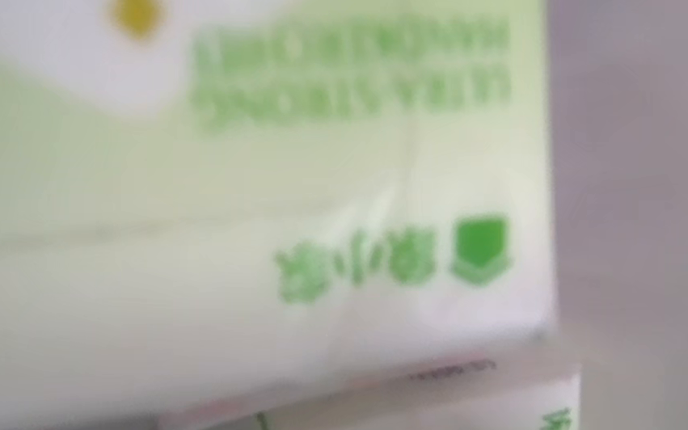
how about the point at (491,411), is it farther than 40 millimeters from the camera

Yes.

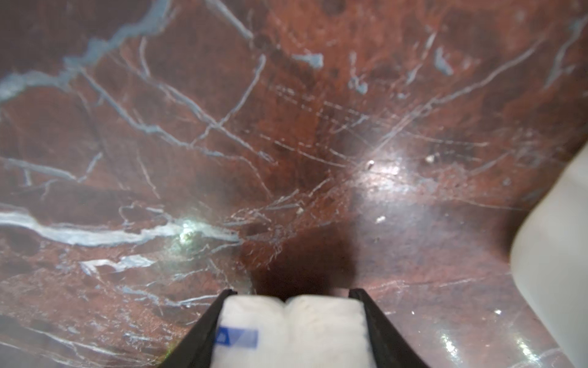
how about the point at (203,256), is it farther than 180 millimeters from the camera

No.

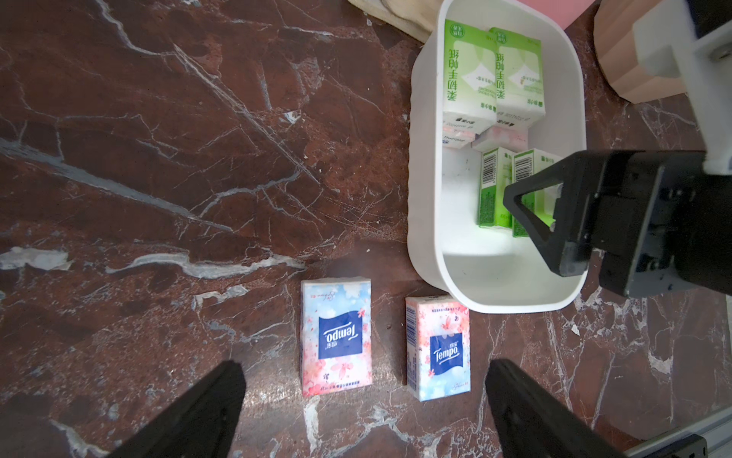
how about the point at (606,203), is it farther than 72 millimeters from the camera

Yes.

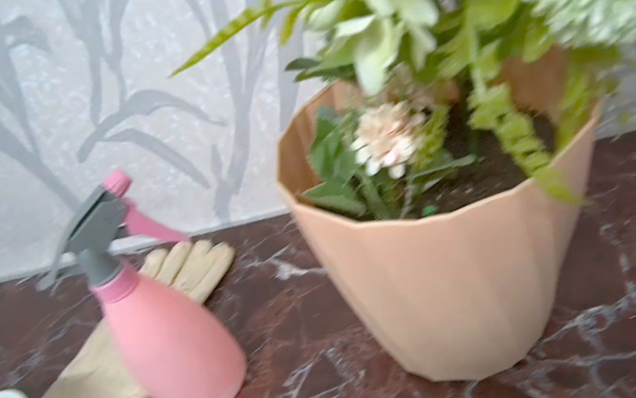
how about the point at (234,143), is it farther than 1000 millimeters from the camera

No.

